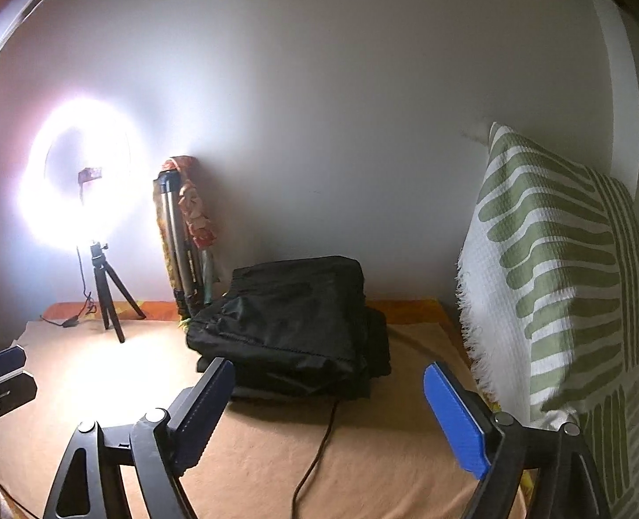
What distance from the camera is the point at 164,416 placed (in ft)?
0.20

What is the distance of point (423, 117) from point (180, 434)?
0.47 m

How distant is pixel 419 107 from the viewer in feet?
1.19

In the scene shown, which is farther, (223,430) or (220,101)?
(220,101)

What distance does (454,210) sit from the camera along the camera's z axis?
43.7cm

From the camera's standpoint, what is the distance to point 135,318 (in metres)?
0.46

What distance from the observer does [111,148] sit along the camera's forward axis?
0.35m

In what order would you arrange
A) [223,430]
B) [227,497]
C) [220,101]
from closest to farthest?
[227,497], [223,430], [220,101]

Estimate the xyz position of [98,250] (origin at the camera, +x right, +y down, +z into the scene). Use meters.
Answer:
(-0.384, -0.026, 0.359)

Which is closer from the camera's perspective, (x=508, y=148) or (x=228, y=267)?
(x=508, y=148)

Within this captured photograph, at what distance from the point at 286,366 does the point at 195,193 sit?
0.943 feet

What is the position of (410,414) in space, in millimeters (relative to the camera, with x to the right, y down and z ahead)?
(107, 181, 271)

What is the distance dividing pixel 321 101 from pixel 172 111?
252 millimetres

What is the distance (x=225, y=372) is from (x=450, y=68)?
49.4 cm

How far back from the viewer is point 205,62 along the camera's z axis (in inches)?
13.04

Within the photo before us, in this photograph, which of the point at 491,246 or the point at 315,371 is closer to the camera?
the point at 315,371

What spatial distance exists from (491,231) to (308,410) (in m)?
0.35

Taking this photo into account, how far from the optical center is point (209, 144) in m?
0.40

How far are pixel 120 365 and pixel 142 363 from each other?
4.8 centimetres

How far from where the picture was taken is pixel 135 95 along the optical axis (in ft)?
1.06

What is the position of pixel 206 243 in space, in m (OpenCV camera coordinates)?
(-0.179, -0.027, 0.408)

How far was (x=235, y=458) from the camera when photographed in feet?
0.75

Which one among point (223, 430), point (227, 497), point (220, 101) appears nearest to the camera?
point (227, 497)
